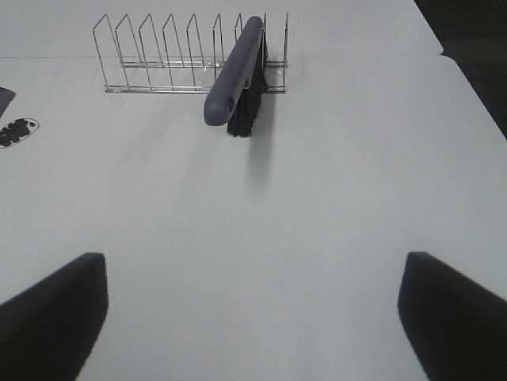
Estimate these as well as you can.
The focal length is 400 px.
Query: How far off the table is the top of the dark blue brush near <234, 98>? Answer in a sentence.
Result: Its top is 0.140 metres up.
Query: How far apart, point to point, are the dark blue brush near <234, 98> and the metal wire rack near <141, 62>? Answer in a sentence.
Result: That's roughly 0.379 metres.
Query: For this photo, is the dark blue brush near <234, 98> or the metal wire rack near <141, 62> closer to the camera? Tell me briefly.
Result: Going with the dark blue brush.
